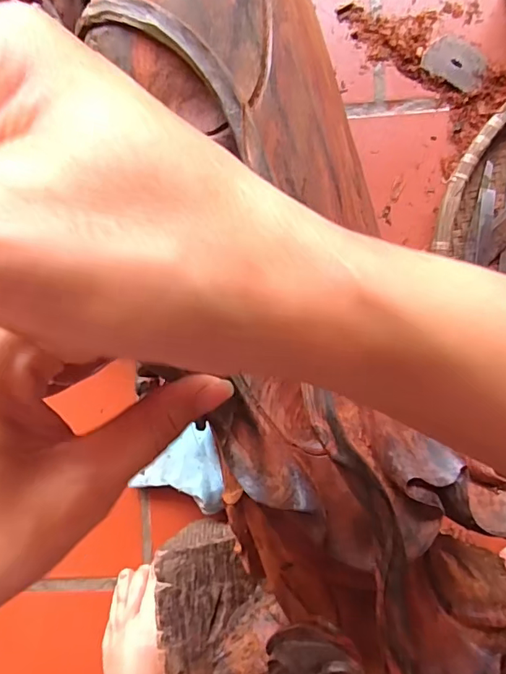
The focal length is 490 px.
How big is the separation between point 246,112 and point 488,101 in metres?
0.330

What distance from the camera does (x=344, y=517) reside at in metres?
0.202

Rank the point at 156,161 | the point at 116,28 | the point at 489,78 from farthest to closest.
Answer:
1. the point at 489,78
2. the point at 116,28
3. the point at 156,161

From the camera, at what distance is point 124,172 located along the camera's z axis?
0.273 feet

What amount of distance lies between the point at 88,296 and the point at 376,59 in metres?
0.438

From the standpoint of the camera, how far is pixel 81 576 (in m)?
0.431

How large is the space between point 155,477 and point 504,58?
46.6 centimetres

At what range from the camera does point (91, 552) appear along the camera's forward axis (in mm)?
433

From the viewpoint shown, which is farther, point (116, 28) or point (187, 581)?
point (187, 581)

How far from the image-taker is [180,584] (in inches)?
14.04

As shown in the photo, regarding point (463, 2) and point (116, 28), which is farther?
point (463, 2)

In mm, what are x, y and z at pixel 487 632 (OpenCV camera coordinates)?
(118, 149, 245)

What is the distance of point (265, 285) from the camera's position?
0.301 ft

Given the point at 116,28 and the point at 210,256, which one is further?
the point at 116,28

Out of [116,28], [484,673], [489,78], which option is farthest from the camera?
[489,78]

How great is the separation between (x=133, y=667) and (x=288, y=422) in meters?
0.296

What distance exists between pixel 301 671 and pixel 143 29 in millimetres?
254

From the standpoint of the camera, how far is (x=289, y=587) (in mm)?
236

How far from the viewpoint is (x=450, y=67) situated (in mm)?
416

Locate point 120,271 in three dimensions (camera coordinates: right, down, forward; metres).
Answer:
(-0.022, -0.011, 0.081)

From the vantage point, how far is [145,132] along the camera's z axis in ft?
0.281

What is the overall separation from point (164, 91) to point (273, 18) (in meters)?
0.053

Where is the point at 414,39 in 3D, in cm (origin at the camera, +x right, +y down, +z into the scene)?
(14.0, -25.8, 42.2)
